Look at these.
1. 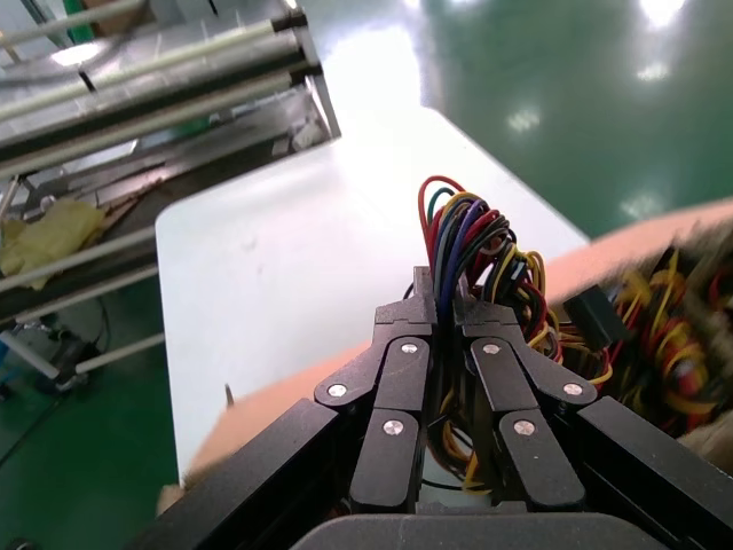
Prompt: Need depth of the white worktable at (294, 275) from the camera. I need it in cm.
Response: That's 77.4 cm.

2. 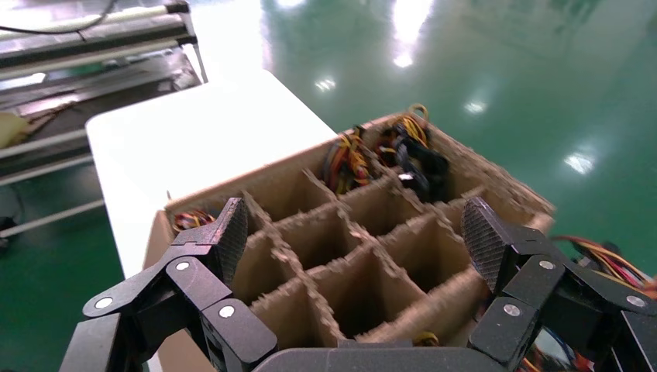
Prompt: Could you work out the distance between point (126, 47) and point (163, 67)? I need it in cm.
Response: ~69.6 cm

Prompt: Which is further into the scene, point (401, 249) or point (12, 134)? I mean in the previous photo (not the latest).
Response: Point (12, 134) sits farther back.

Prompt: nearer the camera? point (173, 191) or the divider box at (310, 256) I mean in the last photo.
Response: The divider box at (310, 256).

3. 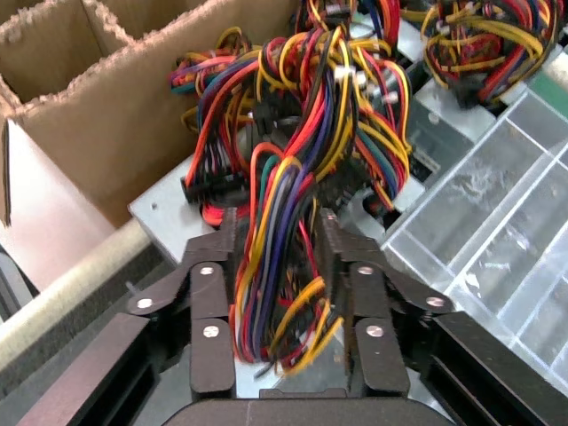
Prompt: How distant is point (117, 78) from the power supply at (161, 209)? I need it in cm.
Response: My estimate is 10.2 cm.

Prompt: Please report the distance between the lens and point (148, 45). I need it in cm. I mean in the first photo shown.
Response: About 141.0 cm.

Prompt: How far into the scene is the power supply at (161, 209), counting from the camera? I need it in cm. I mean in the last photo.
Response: The camera is 26.0 cm from the power supply at (161, 209).

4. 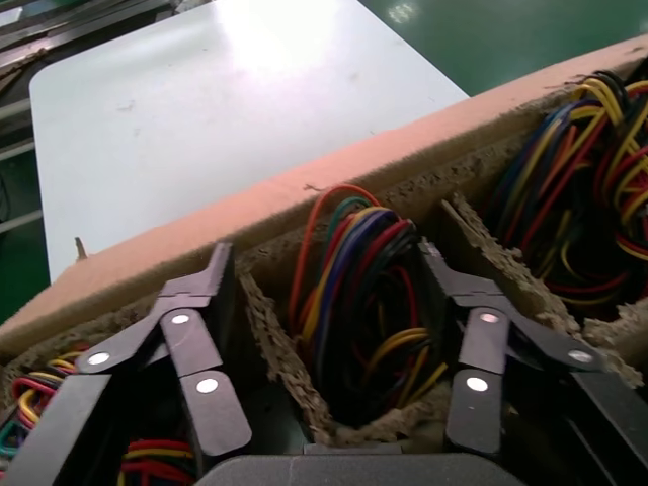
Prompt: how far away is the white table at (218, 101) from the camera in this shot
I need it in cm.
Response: 67.7 cm.

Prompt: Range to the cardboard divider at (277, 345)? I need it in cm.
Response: The camera is 16.1 cm from the cardboard divider at (277, 345).

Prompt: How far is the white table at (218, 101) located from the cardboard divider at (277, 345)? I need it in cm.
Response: Looks like 59.5 cm.

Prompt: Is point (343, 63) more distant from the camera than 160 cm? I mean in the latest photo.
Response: No.

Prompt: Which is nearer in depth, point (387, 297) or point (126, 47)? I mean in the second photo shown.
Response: Point (387, 297) is in front.

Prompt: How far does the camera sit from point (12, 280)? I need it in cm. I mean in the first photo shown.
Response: Point (12, 280) sits about 140.5 cm away.

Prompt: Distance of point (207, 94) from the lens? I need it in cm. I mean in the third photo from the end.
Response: Looks like 109.8 cm.

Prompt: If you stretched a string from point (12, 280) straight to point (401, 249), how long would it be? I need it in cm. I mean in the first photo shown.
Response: Close to 119.2 cm.

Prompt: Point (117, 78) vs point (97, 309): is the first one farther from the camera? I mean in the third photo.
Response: No.

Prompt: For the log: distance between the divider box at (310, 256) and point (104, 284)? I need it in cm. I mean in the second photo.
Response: They're about 148.1 cm apart.

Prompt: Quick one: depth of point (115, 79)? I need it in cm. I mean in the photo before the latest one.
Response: It's about 27.2 cm away.

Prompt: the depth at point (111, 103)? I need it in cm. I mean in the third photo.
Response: I'd estimate 28.4 cm.

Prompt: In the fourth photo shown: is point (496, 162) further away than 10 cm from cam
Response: Yes.

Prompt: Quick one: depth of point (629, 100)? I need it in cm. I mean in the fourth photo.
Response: Its depth is about 17.8 cm.

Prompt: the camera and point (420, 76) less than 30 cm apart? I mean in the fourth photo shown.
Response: No.

